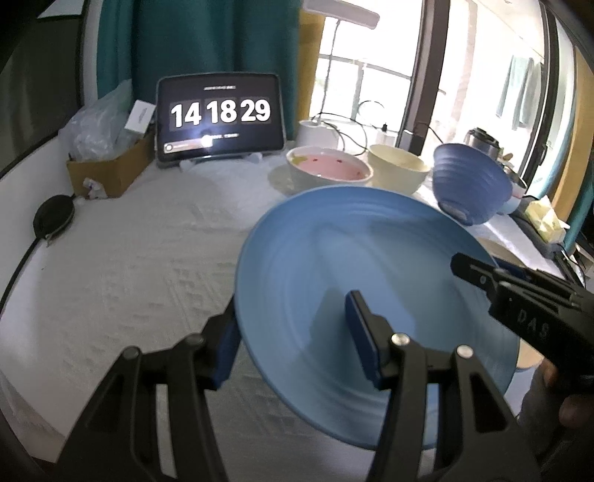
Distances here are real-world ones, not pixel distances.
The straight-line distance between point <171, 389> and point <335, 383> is 7.2 centimetres.
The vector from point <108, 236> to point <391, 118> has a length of 234.5 centimetres.
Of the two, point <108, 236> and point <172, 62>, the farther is point <172, 62>.
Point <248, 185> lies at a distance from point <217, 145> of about 12.0 centimetres.
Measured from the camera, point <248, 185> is 32.6 centimetres away.
